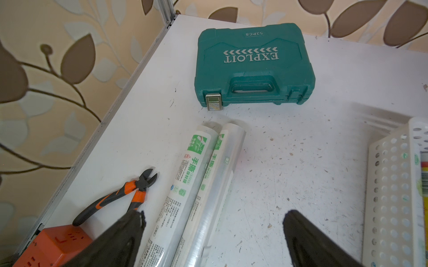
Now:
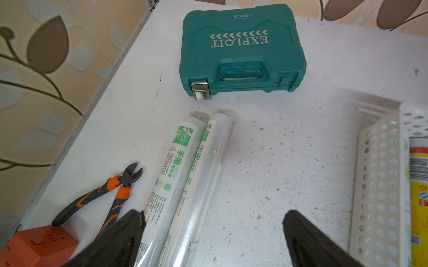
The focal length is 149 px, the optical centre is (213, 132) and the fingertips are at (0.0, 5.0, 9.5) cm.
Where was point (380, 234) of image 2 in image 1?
[393, 248]
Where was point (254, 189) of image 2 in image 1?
[264, 198]
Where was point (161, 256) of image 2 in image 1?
[174, 259]
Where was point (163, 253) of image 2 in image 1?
[177, 257]
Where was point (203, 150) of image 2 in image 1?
[216, 158]
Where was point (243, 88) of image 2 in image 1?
[254, 100]
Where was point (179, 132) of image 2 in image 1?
[194, 141]
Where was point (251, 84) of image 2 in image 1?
[262, 97]
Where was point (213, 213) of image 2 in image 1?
[224, 220]
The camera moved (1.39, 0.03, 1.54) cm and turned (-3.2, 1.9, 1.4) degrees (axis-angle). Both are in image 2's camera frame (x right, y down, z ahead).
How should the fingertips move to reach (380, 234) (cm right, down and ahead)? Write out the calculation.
In image 1: (393, 248)
Lens distortion: small
Corrected for the turn = (393, 248) rotated by (3.2, -1.9, -1.4) degrees = (377, 227)
Disparity in y = 227 − 234 = -7 px, too small to triangulate
Estimated depth ≈ 18.7 cm
Right of the camera ≈ 21.0 cm
Down from the camera ≈ 12.0 cm
Offset = (right, down, depth) − fingertips = (21.0, 12.0, 18.7) − (0.0, 5.0, 9.5) = (21.0, 7.0, 9.2) cm
Would the fingertips close on that exact spot? no
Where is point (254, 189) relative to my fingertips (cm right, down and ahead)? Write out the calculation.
In image 1: (264, 198)
Lens distortion: small
Corrected for the turn = (264, 198) rotated by (3.2, -1.9, -1.4) degrees = (259, 186)
Disparity in x = 259 − 254 = 5 px, too small to triangulate
Estimated depth ≈ 26.5 cm
Right of the camera ≈ 7.2 cm
Down from the camera ≈ 9.4 cm
Offset = (right, down, depth) − fingertips = (7.2, 9.4, 26.5) − (0.0, 5.0, 9.5) = (7.2, 4.4, 17.0) cm
Would the fingertips close on that exact spot? no
